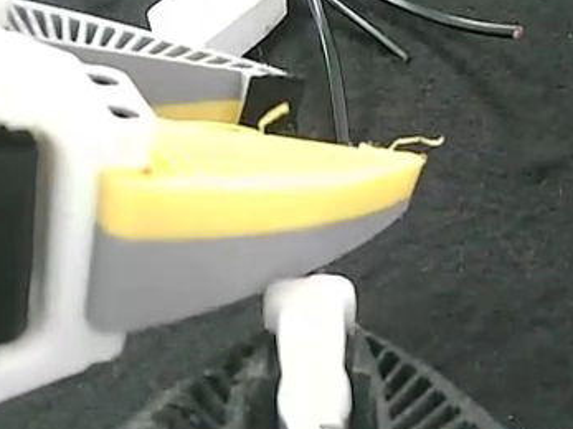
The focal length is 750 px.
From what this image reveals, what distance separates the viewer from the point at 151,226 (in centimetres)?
9.9

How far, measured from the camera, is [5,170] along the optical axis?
9.0 cm

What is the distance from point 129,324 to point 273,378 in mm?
25

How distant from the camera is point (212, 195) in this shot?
102 mm

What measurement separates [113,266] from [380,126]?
0.183m

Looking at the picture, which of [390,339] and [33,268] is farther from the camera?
[390,339]

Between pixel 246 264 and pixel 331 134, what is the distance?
0.165 meters

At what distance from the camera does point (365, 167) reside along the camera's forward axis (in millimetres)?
122

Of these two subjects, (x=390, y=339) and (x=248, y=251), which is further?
(x=390, y=339)

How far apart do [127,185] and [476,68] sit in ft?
0.703

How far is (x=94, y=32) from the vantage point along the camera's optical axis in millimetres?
152

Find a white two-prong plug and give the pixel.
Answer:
[311,375]

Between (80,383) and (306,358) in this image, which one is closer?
(306,358)

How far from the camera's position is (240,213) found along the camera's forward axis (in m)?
0.105

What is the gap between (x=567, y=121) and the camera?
0.263 meters

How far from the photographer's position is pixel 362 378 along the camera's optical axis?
0.378ft

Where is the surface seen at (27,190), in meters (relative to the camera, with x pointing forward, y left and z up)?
(0.093, 0.030, 0.003)

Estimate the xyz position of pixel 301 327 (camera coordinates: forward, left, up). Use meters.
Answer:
(0.121, -0.002, -0.018)
